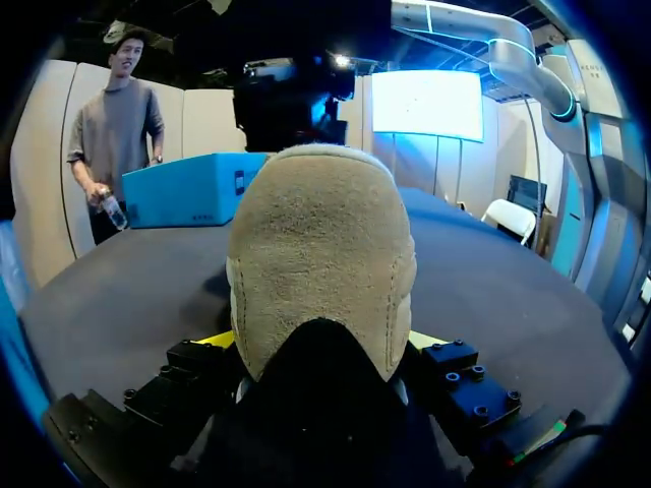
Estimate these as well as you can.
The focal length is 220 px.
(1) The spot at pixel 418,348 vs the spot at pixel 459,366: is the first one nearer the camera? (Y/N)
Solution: N.
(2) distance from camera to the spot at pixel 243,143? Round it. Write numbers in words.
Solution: Two hundred forty-two centimetres.
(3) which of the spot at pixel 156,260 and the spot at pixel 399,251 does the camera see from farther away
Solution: The spot at pixel 156,260.
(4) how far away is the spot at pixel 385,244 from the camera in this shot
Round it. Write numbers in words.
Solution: Eight centimetres.
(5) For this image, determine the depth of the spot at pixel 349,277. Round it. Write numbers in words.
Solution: Seven centimetres.
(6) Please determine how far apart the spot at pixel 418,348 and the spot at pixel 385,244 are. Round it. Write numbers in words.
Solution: Six centimetres.
